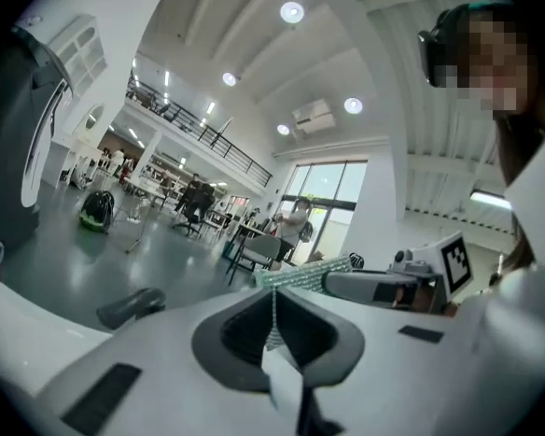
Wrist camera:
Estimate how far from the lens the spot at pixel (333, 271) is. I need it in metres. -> 0.15m.
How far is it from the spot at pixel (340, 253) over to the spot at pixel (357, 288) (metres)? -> 4.02m.
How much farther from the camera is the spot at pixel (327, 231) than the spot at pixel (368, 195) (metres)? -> 0.87m.
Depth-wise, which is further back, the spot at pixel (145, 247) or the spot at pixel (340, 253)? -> The spot at pixel (340, 253).
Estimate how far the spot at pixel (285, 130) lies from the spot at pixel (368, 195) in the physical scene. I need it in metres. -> 3.91m.
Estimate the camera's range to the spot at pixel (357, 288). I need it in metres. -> 0.12m.
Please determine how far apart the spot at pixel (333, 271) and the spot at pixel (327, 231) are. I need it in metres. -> 4.54m.
